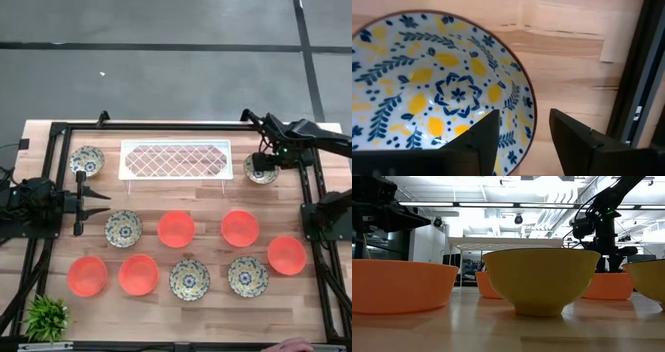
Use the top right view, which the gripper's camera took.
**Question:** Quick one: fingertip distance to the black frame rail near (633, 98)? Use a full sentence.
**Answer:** Right now, the black frame rail near (633, 98) is 11.3 centimeters from the gripper tips.

